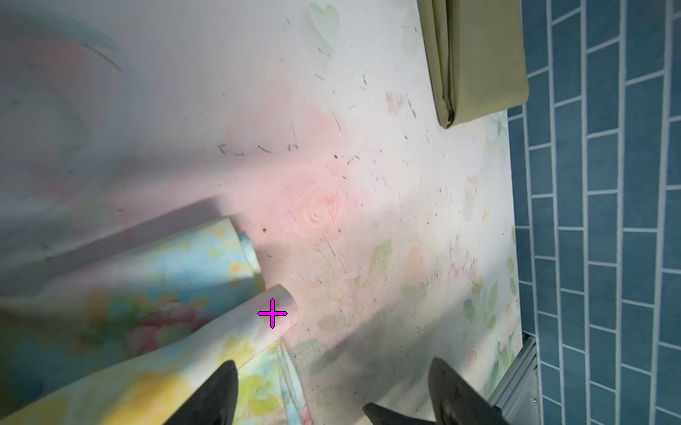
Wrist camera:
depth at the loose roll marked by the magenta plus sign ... 15.7cm
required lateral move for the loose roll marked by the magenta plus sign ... left
